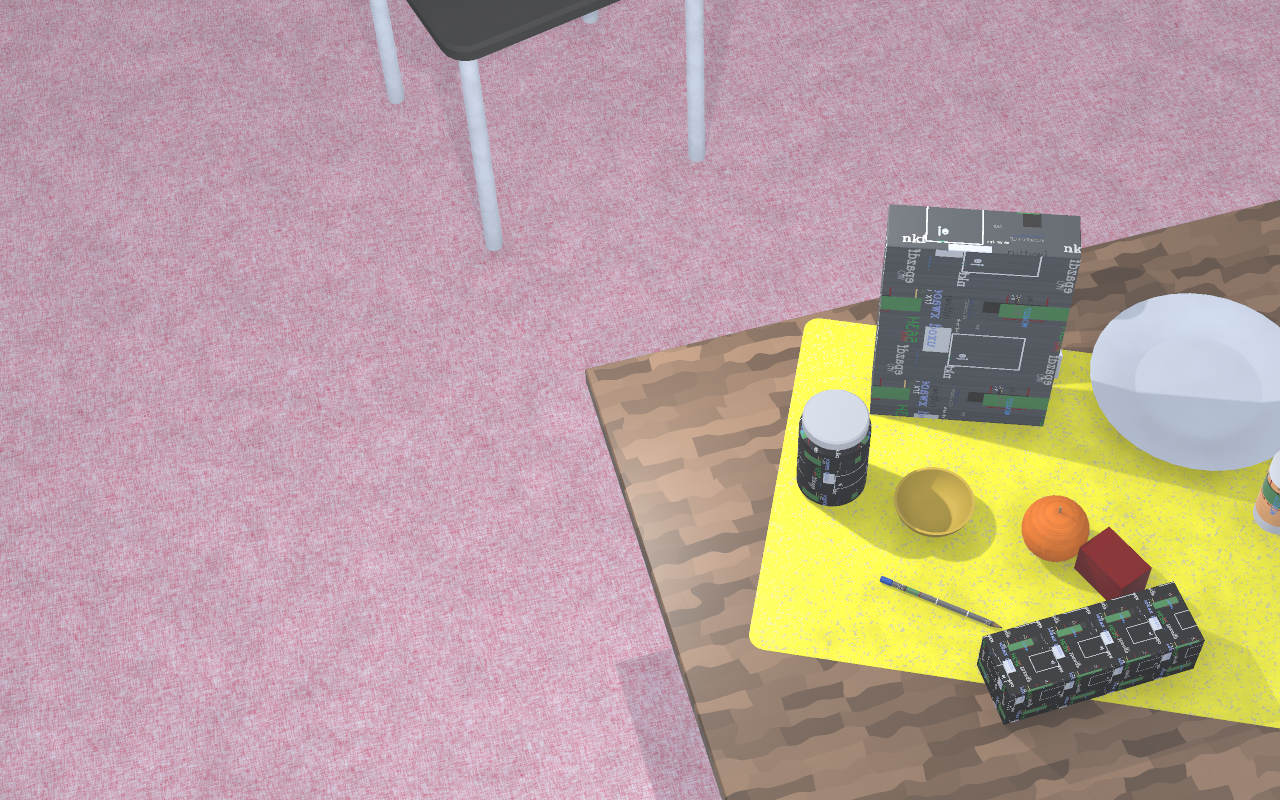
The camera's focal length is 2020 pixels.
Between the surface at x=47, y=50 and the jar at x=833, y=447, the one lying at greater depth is the surface at x=47, y=50.
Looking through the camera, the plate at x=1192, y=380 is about 2.3 m away.
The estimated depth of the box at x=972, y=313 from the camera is 2.1 m.
